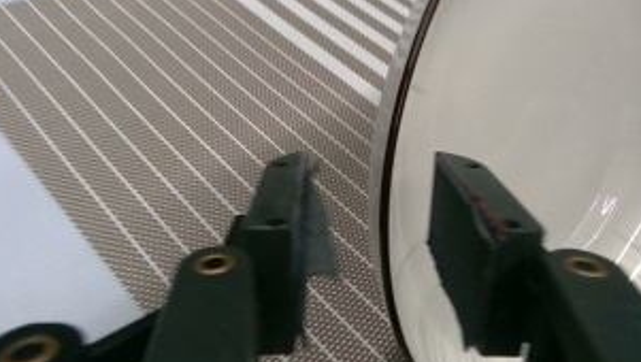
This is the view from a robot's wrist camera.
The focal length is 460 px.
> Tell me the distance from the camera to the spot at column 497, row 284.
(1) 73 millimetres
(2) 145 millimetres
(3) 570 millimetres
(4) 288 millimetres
(1) 73 millimetres
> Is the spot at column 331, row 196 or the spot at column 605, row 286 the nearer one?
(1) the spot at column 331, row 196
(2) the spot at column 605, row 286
(2) the spot at column 605, row 286
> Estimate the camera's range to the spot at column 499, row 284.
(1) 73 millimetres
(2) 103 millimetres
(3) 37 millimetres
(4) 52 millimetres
(1) 73 millimetres
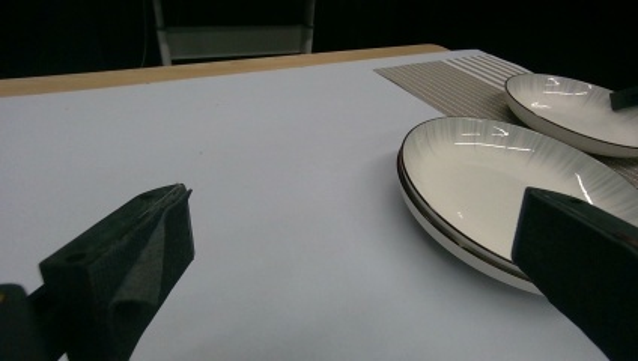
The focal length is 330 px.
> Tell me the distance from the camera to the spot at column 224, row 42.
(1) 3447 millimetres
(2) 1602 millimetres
(2) 1602 millimetres
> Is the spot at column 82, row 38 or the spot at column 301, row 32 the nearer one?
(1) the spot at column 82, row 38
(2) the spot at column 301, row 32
(1) the spot at column 82, row 38
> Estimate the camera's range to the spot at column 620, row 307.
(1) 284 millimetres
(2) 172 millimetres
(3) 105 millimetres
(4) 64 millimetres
(4) 64 millimetres
